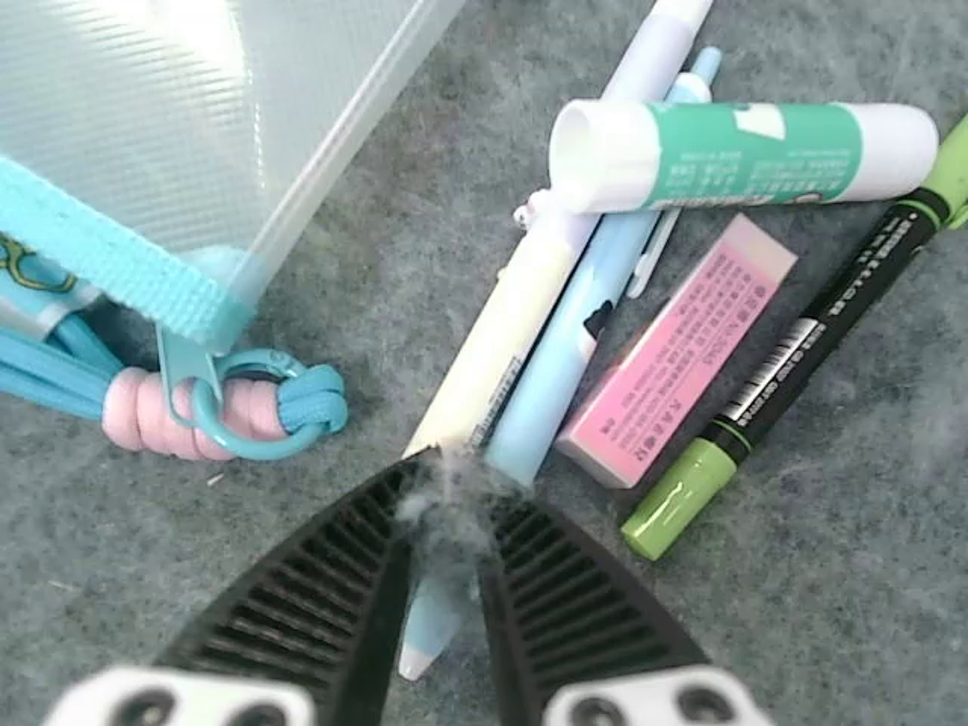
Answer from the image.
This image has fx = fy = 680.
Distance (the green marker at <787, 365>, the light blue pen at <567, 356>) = 47 mm
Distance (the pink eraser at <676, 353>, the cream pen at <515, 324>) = 33 mm
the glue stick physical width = 19 mm
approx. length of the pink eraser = 60 mm
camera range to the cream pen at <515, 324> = 136 mm
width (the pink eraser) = 17 mm
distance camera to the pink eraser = 135 mm
